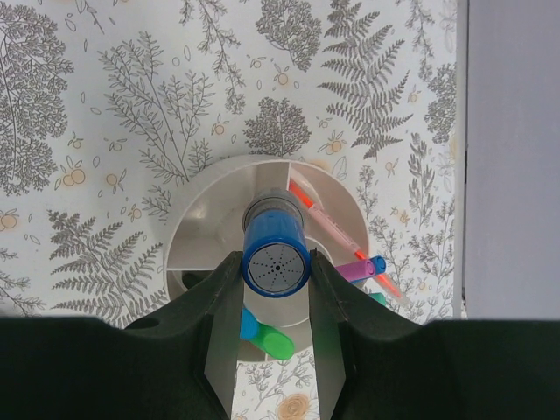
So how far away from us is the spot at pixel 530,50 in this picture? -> 12.9 inches
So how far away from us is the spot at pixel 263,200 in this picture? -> 6.9 inches
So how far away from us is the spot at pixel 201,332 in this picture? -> 2.5 inches
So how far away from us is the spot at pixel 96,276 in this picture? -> 11.4 inches
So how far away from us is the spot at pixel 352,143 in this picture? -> 13.4 inches
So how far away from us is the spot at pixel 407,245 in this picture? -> 15.5 inches
